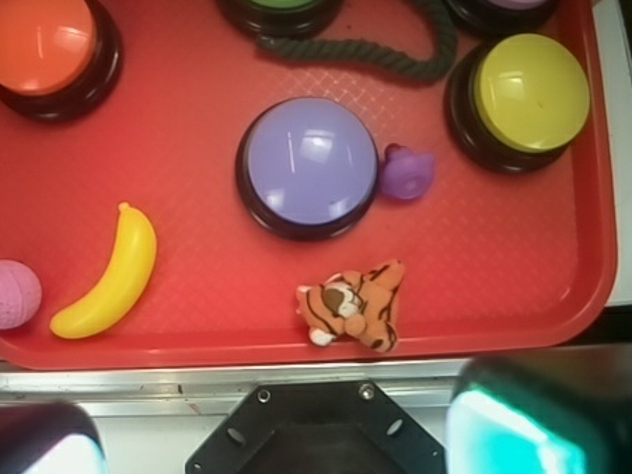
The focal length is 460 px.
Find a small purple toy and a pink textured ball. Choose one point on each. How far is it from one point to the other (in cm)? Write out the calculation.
Small purple toy: at (408, 171), depth ≈ 27.0 cm
Pink textured ball: at (2, 292), depth ≈ 24.8 cm
Offset in the image plane ≈ 23.8 cm
Depth offset = 27.0 - 24.8 = 2.2 cm
Distance = sqrt(offset in the image plane^2 + depth offset^2) = sqrt(23.8^2 + 2.2^2) = 23.9 cm
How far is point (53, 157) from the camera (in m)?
0.286
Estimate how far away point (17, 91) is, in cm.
26.0
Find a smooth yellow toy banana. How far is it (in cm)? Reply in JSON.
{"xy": [111, 275], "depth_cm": 26.2}
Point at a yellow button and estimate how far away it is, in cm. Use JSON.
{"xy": [531, 94], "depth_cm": 26.9}
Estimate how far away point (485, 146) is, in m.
0.284
